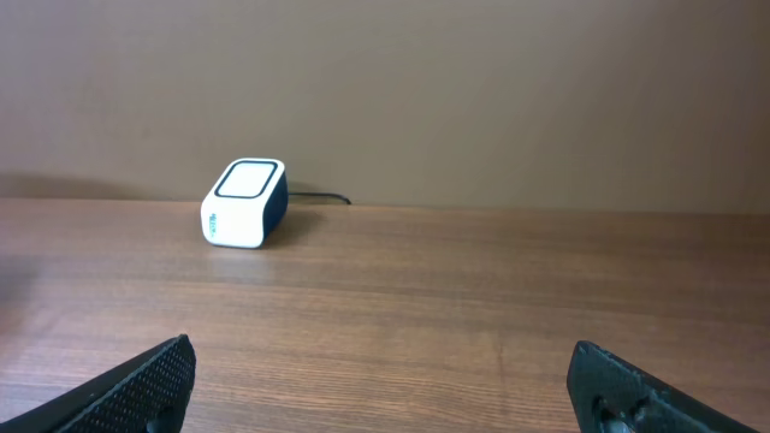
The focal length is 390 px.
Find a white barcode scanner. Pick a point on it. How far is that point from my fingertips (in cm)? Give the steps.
Where the fingertips would meet: pixel (380, 358), depth ≈ 9.5 cm
White barcode scanner: pixel (244, 205), depth ≈ 50.2 cm
Forward = object depth - fingertip depth = 50.2 - 9.5 = 40.7 cm
Right of the fingertips ≈ -17.6 cm
Down from the fingertips ≈ -4.8 cm
Straight-line distance = √(forward² + right² + down²) = √(40.7² + (-17.6)² + (-4.8)²) = 44.6 cm
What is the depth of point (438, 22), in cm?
51.2
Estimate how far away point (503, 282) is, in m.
0.436
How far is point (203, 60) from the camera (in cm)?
57.0
